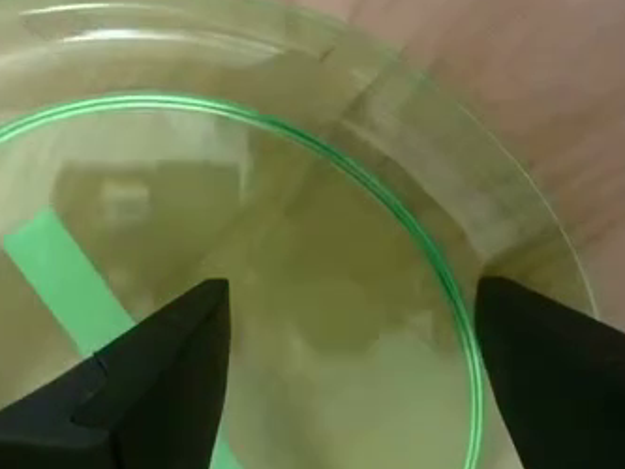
Input: How big is the gap between the gripper tips and the light green plate located at <141, 237>, in cm?
Output: 4.6 centimetres.
